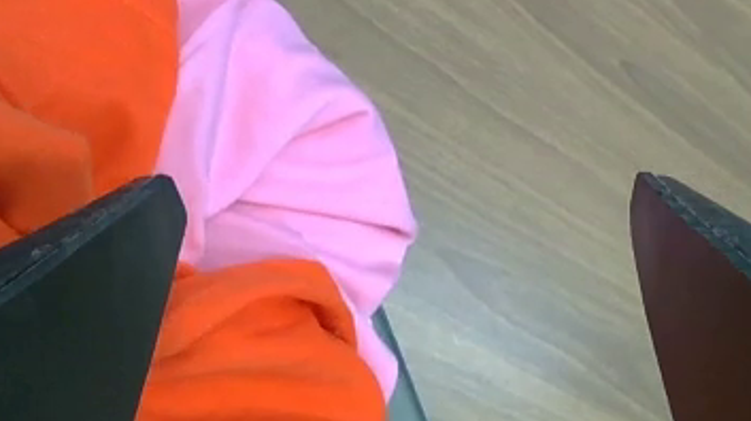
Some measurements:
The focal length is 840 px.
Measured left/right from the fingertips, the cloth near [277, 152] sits 1.8 in to the left.
